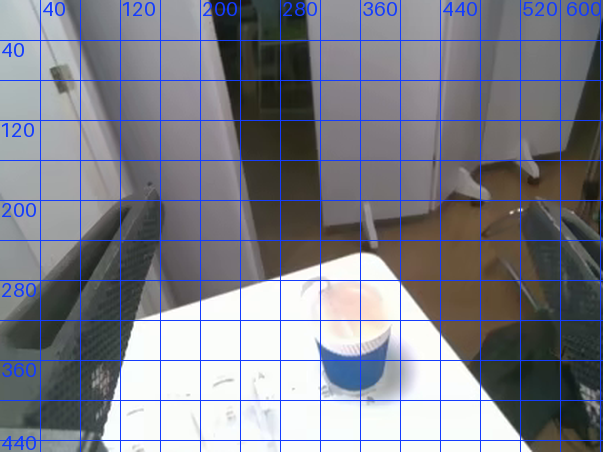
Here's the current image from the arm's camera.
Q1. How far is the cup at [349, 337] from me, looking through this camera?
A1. About 0.39 m from the camera.

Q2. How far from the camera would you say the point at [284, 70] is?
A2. About 2.97 m.

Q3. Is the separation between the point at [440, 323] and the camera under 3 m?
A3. yes

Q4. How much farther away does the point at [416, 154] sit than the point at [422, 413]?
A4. The gap is 1.19 m.

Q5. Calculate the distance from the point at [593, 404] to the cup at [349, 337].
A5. Roughly 0.31 m in a straight line.

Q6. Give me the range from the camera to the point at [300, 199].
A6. Estimated at 2.04 m.

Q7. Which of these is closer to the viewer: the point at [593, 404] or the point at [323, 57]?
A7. the point at [593, 404]

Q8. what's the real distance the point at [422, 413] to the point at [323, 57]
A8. 1.16 m or so.

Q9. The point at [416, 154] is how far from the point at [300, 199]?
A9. Best guess: 0.60 m.

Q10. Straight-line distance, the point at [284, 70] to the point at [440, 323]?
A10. Just about 2.09 m.

